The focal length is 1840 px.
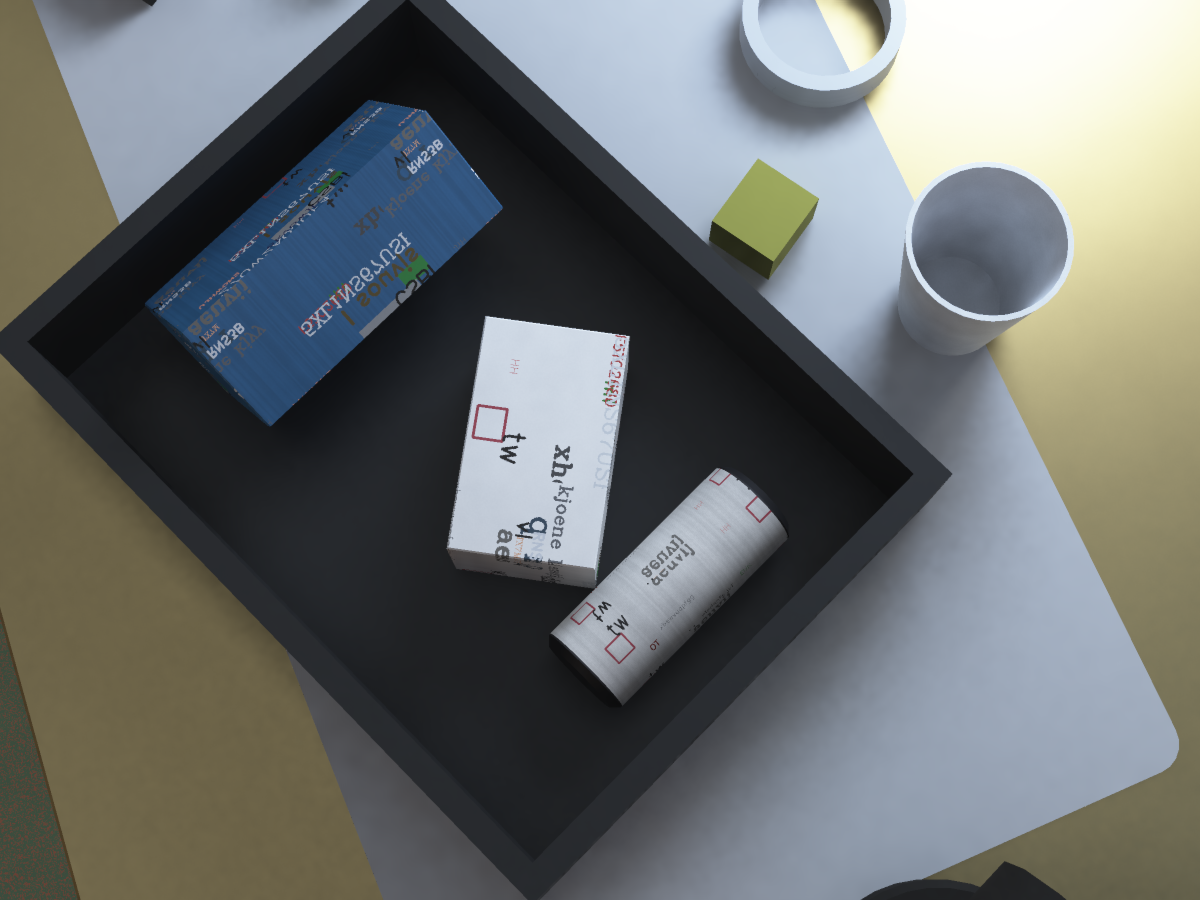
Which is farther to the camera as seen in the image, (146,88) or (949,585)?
(146,88)

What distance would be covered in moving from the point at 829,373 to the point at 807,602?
0.392 ft

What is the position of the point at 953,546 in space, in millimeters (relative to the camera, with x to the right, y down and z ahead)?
(193, 53, 1002)

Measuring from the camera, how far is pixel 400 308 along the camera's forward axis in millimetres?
1030

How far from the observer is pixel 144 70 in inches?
41.94

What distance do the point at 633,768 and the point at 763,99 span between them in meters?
0.40

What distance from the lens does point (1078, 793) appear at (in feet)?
3.19

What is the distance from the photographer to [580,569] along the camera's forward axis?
93.6cm

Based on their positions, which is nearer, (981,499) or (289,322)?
(289,322)

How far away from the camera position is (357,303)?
94.1 centimetres

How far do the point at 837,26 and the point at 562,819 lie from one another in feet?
1.57

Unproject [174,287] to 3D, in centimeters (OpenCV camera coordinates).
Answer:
(-22.6, -8.6, 97.6)

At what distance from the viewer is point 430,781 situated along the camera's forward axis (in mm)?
900

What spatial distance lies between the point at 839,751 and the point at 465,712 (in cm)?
20.0

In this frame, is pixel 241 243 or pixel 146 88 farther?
pixel 146 88

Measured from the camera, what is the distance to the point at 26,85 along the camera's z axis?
1064 mm

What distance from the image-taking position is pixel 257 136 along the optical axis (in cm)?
97.8

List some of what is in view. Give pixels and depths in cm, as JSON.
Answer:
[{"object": "cup", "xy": [980, 255], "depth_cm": 102.3}]
